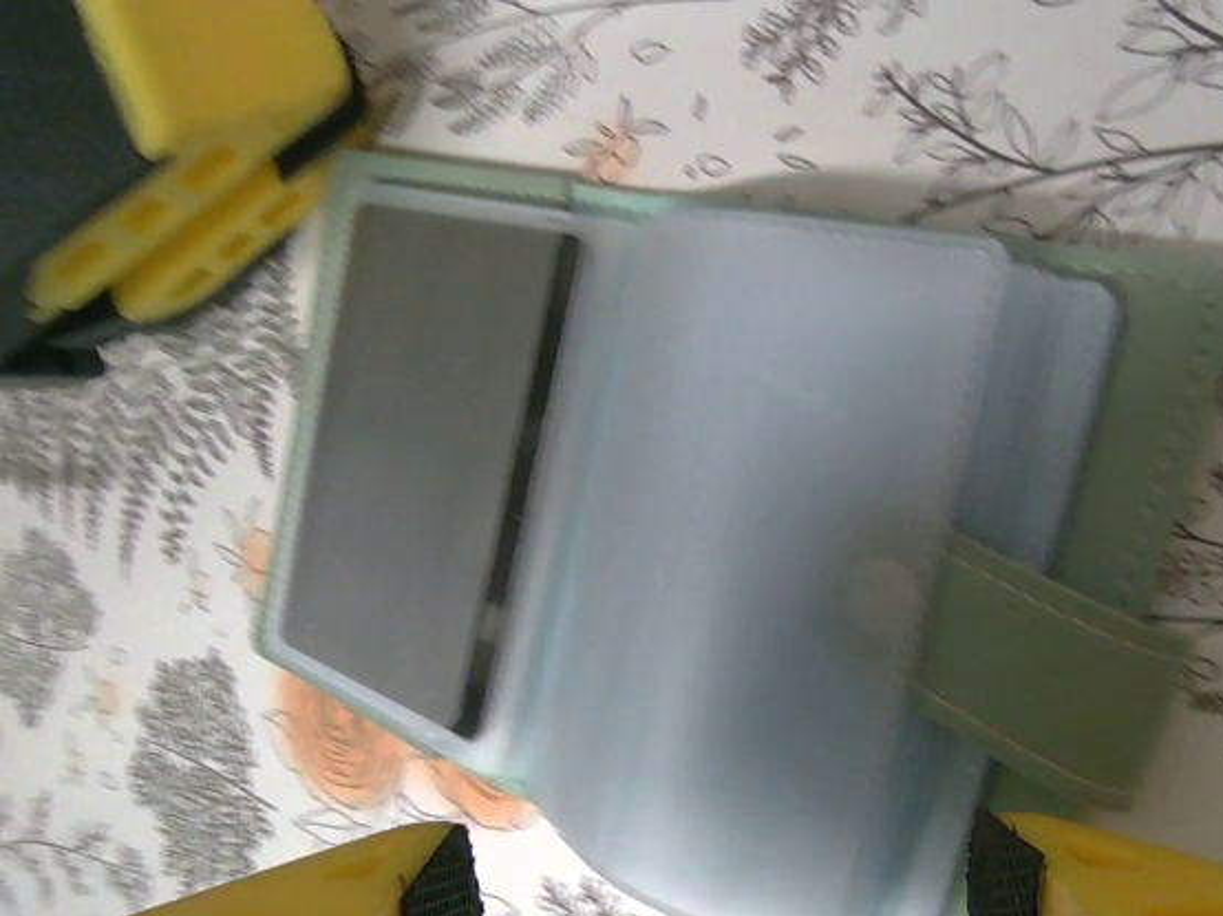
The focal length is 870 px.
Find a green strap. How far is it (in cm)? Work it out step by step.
Position in the image: (1062, 683)
Opposite edges: (928, 627), (1157, 732)
Span in the image = sqrt((1157 - 928)^2 + (732 - 627)^2) = 252 px
Real span ≈ 2.7 cm
Distance from the camera = focal length * real span / span in the image = 870 * 2.7 / 252 = 9.3 cm
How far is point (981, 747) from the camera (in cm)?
10.0
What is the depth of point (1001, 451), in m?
0.104
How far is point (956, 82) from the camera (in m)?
0.114
